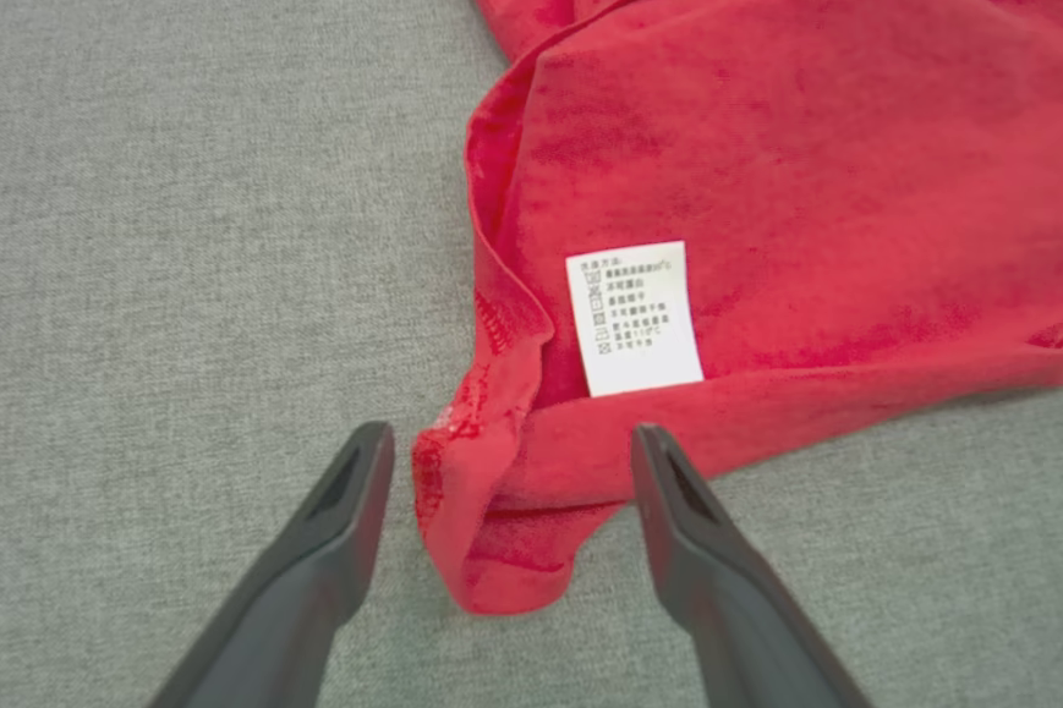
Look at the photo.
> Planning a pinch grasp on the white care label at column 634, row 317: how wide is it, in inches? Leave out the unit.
1.0
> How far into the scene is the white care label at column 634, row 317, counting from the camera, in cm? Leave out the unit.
13.2
